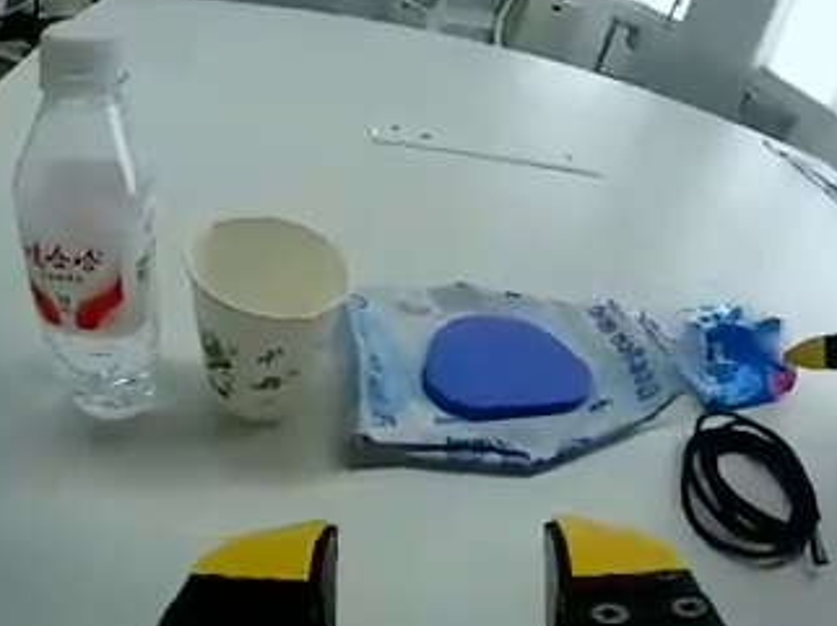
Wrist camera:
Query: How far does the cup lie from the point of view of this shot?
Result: 24.4 cm
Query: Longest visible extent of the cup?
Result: 9.4 cm
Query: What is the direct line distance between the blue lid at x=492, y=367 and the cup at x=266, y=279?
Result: 13.8 cm
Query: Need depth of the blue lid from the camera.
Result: 31.2 cm
